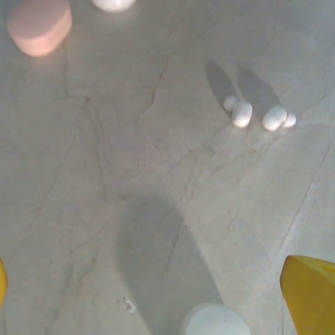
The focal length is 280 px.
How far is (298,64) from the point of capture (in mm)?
260

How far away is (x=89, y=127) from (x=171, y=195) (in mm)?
84

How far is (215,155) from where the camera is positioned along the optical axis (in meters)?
0.22

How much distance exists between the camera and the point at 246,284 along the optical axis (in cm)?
19.2

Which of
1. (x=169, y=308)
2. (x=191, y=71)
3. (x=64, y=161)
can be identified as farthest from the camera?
(x=191, y=71)

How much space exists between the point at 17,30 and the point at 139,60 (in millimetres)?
102

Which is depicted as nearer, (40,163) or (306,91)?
(40,163)

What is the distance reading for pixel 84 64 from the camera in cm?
23.3

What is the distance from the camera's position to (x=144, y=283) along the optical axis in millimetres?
183

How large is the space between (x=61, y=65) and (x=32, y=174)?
10.0cm

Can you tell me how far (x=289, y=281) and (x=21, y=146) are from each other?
19.6cm

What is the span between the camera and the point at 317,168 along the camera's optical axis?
0.23m

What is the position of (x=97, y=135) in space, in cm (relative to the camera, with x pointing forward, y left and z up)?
(21.3, 5.5, 2.5)

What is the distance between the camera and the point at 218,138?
0.23m

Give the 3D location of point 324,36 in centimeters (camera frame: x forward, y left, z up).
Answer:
(27.6, -14.9, 12.6)

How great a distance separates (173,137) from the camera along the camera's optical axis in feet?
0.72

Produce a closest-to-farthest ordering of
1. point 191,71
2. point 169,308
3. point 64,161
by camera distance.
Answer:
point 169,308
point 64,161
point 191,71

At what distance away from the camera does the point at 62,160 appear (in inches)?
7.97

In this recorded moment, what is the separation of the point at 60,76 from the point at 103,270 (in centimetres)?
16.2

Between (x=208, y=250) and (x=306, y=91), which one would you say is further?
(x=306, y=91)

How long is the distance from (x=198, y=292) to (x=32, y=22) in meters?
0.24

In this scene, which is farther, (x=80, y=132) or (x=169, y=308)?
(x=80, y=132)

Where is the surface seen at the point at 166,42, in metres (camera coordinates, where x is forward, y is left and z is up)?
(0.251, 0.001, 0.114)
